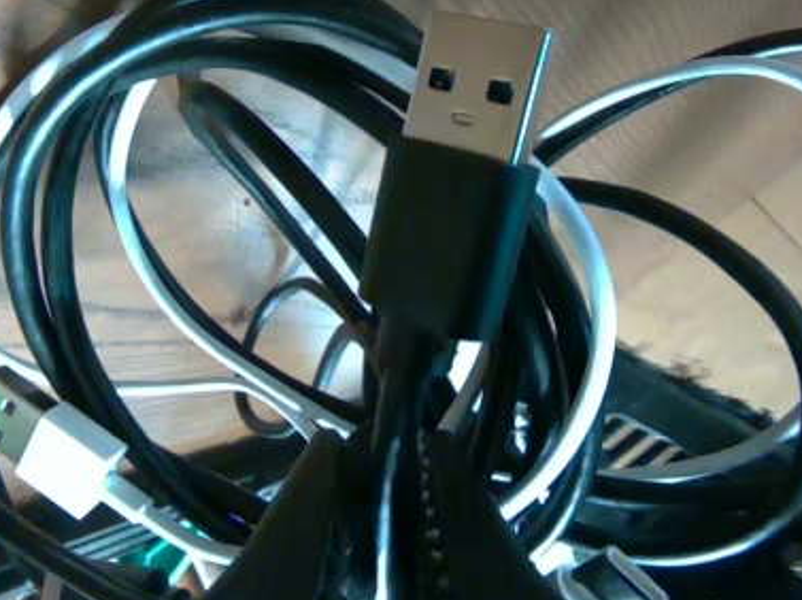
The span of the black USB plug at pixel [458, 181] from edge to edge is two centimetres.
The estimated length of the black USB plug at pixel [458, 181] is four centimetres.
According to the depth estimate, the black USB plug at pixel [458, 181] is nine centimetres from the camera.
